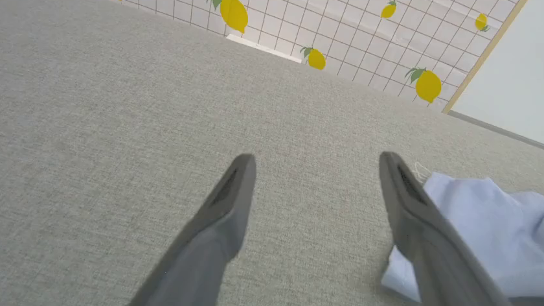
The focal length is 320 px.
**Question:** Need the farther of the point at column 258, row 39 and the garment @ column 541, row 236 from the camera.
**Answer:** The point at column 258, row 39

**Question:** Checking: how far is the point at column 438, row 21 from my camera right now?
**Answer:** 29.8 inches

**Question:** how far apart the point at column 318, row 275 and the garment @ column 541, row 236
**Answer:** 7.2 inches

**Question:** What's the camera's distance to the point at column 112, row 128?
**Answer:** 9.0 inches

